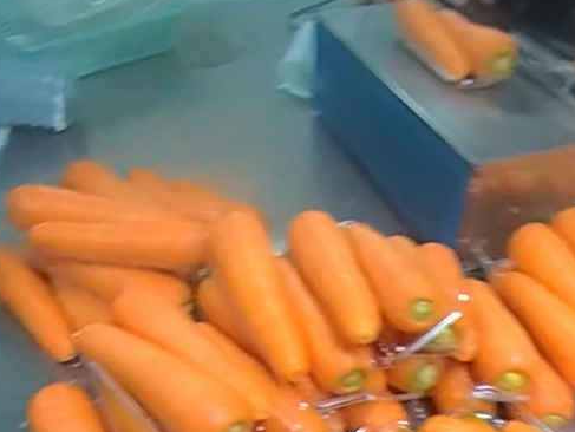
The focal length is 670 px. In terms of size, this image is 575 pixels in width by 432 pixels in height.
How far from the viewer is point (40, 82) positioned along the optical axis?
113.9cm

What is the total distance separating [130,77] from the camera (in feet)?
4.071

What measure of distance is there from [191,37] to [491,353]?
101.9 cm

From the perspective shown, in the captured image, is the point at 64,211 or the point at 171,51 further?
the point at 171,51

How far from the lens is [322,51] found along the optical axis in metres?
1.134

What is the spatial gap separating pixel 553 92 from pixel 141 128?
2.177 feet

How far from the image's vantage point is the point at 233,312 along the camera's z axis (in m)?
0.624

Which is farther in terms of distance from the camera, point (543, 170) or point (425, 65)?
point (425, 65)

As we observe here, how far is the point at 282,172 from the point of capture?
1245mm

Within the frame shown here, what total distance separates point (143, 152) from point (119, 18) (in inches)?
12.22

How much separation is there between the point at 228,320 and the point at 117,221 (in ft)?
0.546

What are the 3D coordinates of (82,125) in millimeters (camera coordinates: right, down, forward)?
(-327, -141, 1120)

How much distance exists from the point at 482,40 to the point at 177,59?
2.237ft

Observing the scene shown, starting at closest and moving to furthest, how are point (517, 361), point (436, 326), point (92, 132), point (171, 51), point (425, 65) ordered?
point (436, 326)
point (517, 361)
point (425, 65)
point (92, 132)
point (171, 51)

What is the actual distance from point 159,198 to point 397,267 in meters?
0.354

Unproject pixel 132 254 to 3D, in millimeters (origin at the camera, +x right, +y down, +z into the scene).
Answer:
(-159, 41, 704)

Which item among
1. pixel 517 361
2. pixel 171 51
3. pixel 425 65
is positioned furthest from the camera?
pixel 171 51

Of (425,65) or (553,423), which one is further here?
(425,65)

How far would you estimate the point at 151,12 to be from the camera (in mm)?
1361

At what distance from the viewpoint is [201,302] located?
0.662m

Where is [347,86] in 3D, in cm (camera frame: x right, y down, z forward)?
(10.5, -21.7, 117.3)

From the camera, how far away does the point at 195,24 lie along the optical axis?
1421 millimetres

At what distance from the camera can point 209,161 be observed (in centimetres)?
122.4
